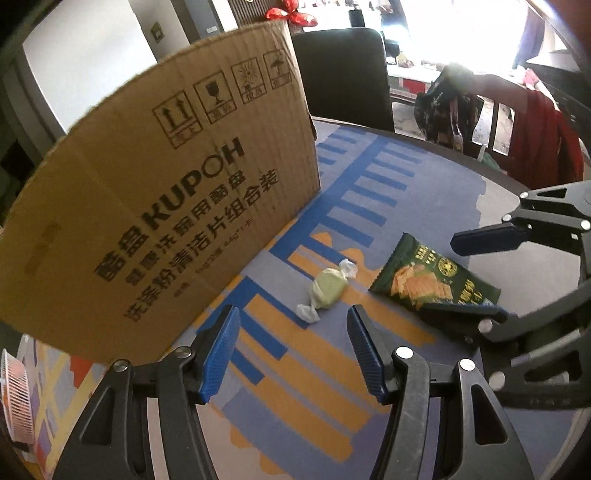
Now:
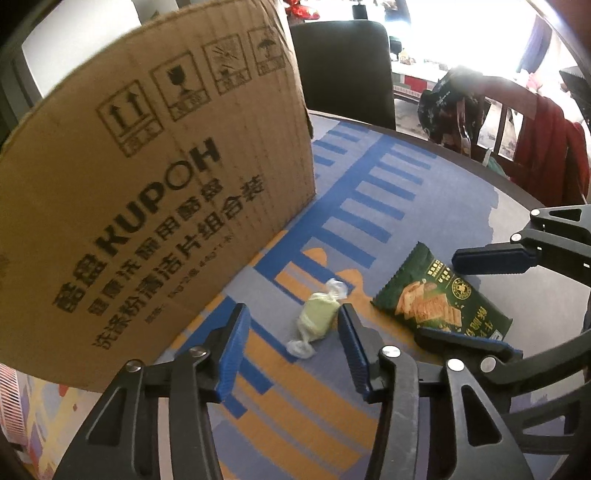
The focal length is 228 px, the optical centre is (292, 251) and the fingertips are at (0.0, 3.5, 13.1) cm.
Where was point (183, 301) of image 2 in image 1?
[208, 278]
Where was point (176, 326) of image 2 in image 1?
[199, 303]
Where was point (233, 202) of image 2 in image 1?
[253, 191]
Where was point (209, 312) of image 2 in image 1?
[229, 292]
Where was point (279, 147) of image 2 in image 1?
[289, 146]
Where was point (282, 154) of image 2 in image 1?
[292, 153]
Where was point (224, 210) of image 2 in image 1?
[246, 197]
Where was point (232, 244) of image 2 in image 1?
[251, 227]
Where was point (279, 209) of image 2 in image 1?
[290, 199]
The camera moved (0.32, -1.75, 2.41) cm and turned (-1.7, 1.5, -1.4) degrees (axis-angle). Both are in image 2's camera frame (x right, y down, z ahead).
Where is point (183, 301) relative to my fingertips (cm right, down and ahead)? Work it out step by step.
Same point in image 1: (208, 278)
Lens distortion: too large to triangulate
Depth by eye: about 12.4 cm
Right of the camera: about -6.6 cm
Down from the camera: about 3.1 cm
From the fingertips = (right, down, depth) - fingertips = (-6.6, 3.1, 12.4) - (0.0, 3.5, 13.1) = (-6.6, -0.4, -0.7) cm
Between the fingers? no
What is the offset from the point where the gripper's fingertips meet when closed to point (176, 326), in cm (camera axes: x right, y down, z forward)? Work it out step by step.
Same point in image 1: (199, 303)
Lens distortion: too large to triangulate
Depth by eye: about 12.9 cm
Right of the camera: about -7.6 cm
Down from the camera: about 4.9 cm
From the fingertips = (right, down, depth) - fingertips = (-7.6, 4.9, 12.9) - (0.0, 3.5, 13.1) = (-7.6, 1.4, -0.2) cm
Between the fingers? no
